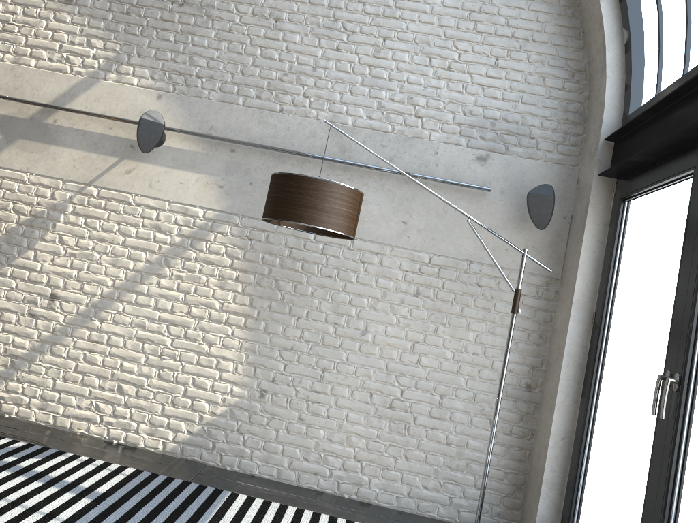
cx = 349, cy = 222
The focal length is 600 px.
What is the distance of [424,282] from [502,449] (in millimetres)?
1213

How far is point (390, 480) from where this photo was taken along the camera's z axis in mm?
4042

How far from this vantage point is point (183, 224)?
432 centimetres

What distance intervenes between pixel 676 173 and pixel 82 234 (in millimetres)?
3821

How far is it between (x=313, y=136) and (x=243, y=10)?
110 centimetres

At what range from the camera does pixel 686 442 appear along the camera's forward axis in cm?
249

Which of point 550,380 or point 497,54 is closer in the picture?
point 550,380

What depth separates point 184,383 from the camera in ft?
13.8

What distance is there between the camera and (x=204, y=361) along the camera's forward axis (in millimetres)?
4203

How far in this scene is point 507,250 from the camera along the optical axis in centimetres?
416

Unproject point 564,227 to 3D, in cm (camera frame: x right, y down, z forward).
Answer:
(148, 4, 415)

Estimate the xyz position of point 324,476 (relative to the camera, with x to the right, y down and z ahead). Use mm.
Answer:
(-163, 1713, 4065)

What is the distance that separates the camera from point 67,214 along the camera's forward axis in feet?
14.4

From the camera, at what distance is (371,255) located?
422 cm

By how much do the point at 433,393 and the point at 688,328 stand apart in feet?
6.22

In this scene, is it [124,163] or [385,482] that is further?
[124,163]

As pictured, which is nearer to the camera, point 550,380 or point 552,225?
point 550,380

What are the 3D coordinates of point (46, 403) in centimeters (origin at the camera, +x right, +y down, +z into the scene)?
(-213, 128, 424)

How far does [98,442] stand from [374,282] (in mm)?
2179

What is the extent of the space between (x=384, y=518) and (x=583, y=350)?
164cm

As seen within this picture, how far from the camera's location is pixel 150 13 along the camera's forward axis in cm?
452
